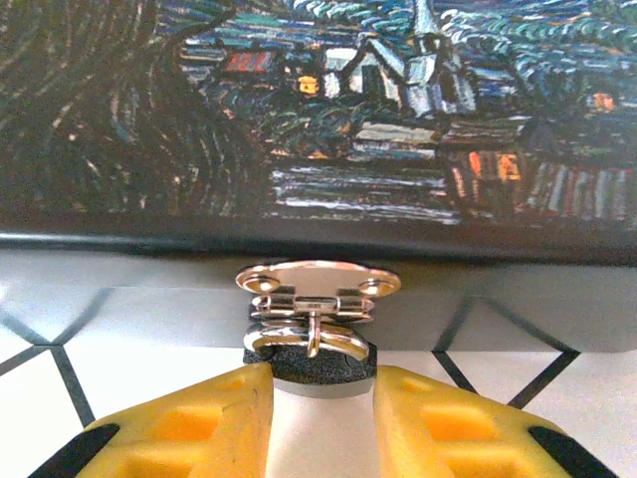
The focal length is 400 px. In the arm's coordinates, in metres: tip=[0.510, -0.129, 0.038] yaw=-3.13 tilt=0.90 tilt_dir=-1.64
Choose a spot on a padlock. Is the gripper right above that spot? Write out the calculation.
Padlock: pixel (311, 365)
Going straight down, the gripper lands at: (317, 388)
Gap right in the image ≈ -0.002 m
Gap up in the image ≈ 0.006 m
Image right, in the arm's axes = (cos(yaw), sin(yaw)) = (cos(-3.13), sin(-3.13)) = (-1.000, -0.012)
Image up, in the arm's axes = (-sin(yaw), cos(yaw)) = (0.012, -1.000)
Move = gap right · image right + gap up · image up = -0.002 · (-1.000, -0.012) + 0.006 · (0.012, -1.000) = (0.002, -0.006) m
Goal = tip + move = (0.510, -0.129) + (0.002, -0.006) = (0.512, -0.135) m
Distance to move = √(0.002² + (-0.006)²) = 0.006 m
Lined up (within 0.02 m)? 0.006 < 0.02, so yes
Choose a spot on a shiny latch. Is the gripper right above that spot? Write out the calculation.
Shiny latch: pixel (317, 297)
Going straight down, the gripper lands at: (317, 388)
Gap right in the image ≈ -0.004 m
Gap up in the image ≈ 0.015 m
Image right, in the arm's axes = (cos(yaw), sin(yaw)) = (cos(-3.13), sin(-3.13)) = (-1.000, -0.012)
Image up, in the arm's axes = (-sin(yaw), cos(yaw)) = (0.012, -1.000)
Move = gap right · image right + gap up · image up = -0.004 · (-1.000, -0.012) + 0.015 · (0.012, -1.000) = (0.004, -0.015) m
Goal = tip + move = (0.510, -0.129) + (0.004, -0.015) = (0.514, -0.144) m
Distance to move = √(0.004² + (-0.015)²) = 0.016 m
Lined up (within 0.02 m)? 0.016 < 0.02, so yes
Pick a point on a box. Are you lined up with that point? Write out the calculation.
Box: pixel (328, 111)
Going straight down, the gripper lands at: (317, 388)
Gap right in the image ≈ -0.003 m
Gap up in the image ≈ 0.044 m
Image right, in the arm's axes = (cos(yaw), sin(yaw)) = (cos(-3.13), sin(-3.13)) = (-1.000, -0.012)
Image up, in the arm's axes = (-sin(yaw), cos(yaw)) = (0.012, -1.000)
Move = gap right · image right + gap up · image up = -0.003 · (-1.000, -0.012) + 0.044 · (0.012, -1.000) = (0.004, -0.044) m
Goal = tip + move = (0.510, -0.129) + (0.004, -0.044) = (0.514, -0.173) m
Distance to move = √(0.004² + (-0.044)²) = 0.044 m
Lined up (within 0.02 m)? 0.044 ≥ 0.02, so no
